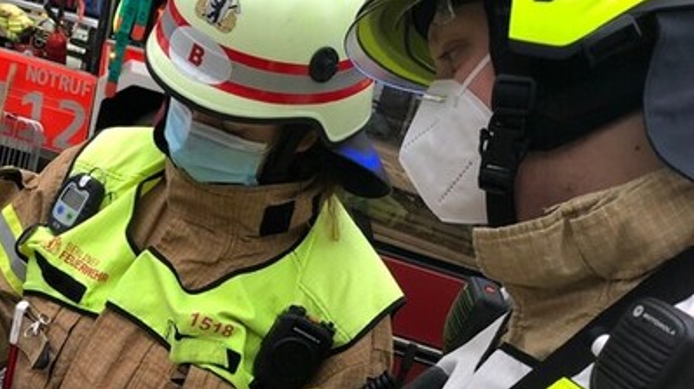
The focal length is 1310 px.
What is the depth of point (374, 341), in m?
1.33
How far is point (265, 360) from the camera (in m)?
1.28
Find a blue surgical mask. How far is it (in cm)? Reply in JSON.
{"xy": [210, 150], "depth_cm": 128.4}
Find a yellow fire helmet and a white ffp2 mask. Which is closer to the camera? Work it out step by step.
Yellow fire helmet: at (269, 35), depth ≈ 126.2 cm
White ffp2 mask: at (449, 150), depth ≈ 103.3 cm
Comparison: 103.3 < 126.2
Closer to the camera: white ffp2 mask
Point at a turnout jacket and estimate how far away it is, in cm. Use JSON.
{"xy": [136, 339], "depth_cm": 129.8}
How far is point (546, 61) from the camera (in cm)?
93.5
